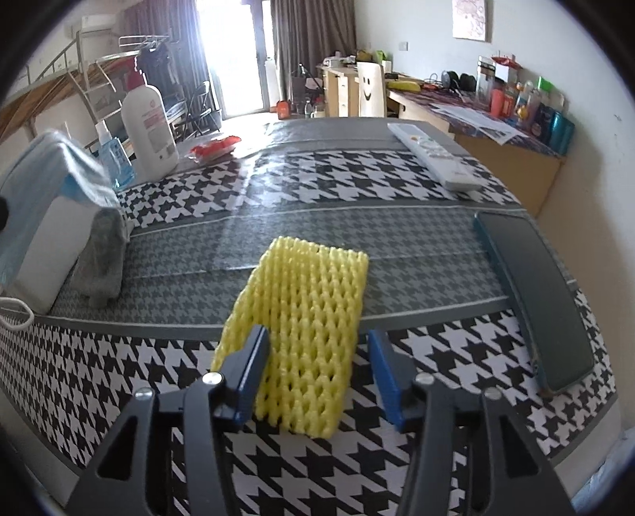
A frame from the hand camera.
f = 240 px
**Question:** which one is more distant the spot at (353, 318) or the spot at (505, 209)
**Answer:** spot at (505, 209)

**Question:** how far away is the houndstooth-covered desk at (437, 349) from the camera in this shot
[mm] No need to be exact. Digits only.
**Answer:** 122

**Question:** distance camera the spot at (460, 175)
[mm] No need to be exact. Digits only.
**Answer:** 210

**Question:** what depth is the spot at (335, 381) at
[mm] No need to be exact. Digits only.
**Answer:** 104

